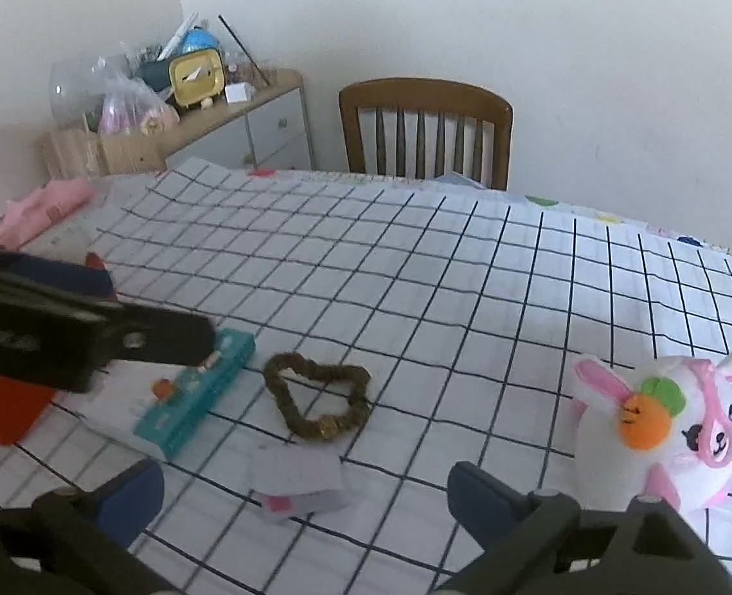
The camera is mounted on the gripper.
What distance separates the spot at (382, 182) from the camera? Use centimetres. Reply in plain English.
Approximately 60.3 cm.
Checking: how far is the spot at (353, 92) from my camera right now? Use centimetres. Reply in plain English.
Roughly 112.0 cm.
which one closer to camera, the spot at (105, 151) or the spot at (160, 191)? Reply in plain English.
Going with the spot at (160, 191).
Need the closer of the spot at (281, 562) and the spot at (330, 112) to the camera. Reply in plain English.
Pretty sure it's the spot at (281, 562).
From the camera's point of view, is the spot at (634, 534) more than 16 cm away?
Nope
